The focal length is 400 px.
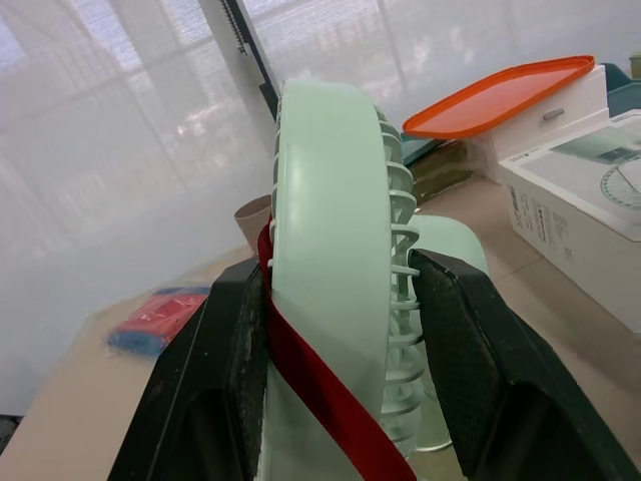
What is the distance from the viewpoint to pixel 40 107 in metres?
0.69

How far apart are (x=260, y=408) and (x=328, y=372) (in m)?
0.02

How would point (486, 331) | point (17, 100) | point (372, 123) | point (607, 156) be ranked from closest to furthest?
point (486, 331)
point (372, 123)
point (607, 156)
point (17, 100)

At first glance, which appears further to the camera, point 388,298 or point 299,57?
point 299,57

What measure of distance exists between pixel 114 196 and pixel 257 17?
1.442ft

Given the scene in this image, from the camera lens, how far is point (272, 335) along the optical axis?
0.244ft

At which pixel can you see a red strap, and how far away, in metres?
(321,385), 0.067 metres

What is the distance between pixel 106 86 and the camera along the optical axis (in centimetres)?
70.4

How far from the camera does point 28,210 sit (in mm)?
744

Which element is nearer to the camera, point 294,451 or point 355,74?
point 294,451

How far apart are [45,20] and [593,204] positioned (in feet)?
2.75

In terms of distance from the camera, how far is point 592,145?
1.212 ft

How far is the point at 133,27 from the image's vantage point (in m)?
0.68

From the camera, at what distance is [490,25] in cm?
81.0

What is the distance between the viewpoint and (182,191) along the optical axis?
2.601ft

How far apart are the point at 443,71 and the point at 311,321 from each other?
88.2 cm

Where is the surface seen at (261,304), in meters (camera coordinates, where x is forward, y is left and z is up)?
(0.077, 0.012, -0.012)

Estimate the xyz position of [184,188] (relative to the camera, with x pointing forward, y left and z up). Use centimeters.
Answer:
(79.1, 27.6, 11.0)

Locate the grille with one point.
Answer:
[401,238]
